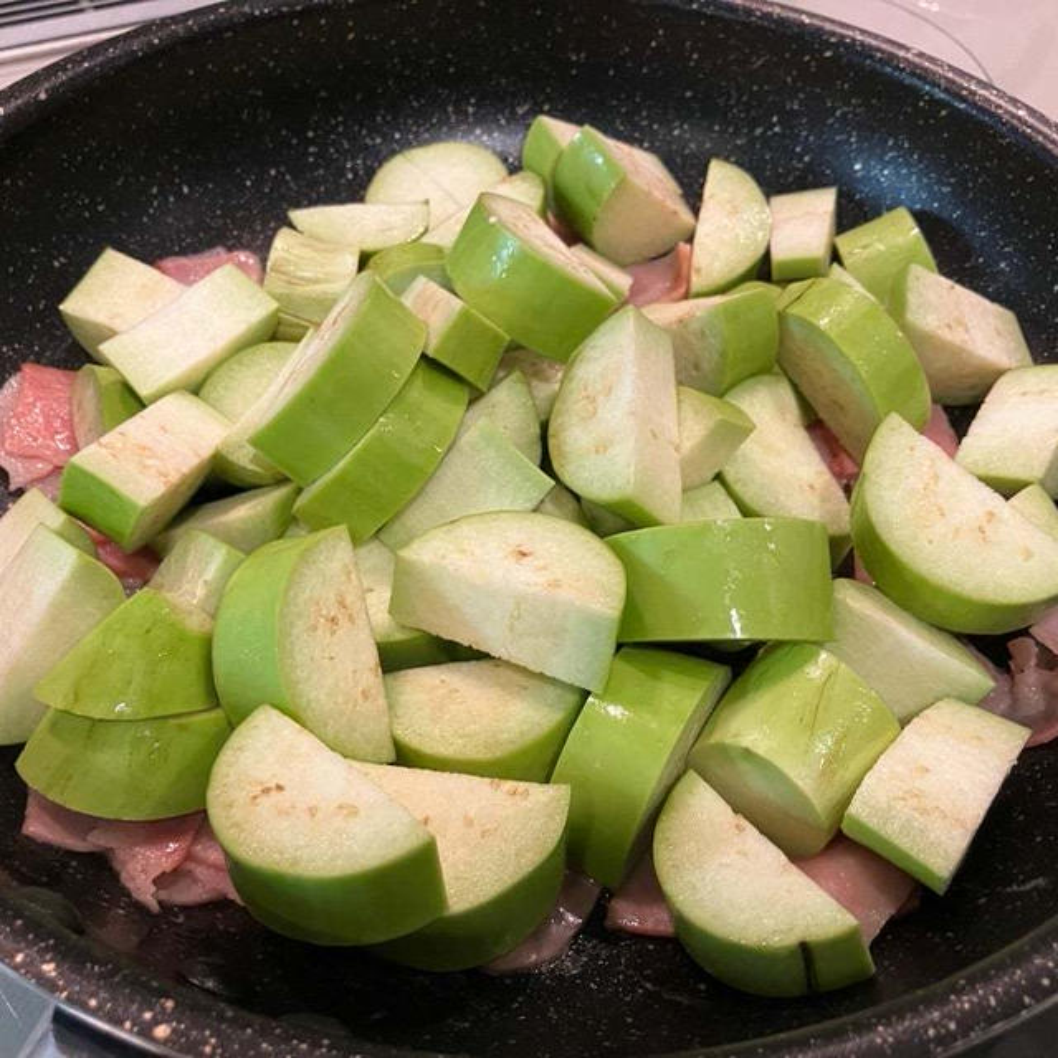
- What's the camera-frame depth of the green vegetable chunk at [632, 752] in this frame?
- Around 35.5 cm.
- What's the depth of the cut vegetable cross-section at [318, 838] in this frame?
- Around 32.5 cm.
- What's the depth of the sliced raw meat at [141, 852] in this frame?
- Around 36.3 cm.
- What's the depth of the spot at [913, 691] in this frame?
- Around 37.7 cm.
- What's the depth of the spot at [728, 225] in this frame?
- Around 46.9 cm.
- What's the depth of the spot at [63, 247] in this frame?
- Around 46.3 cm.
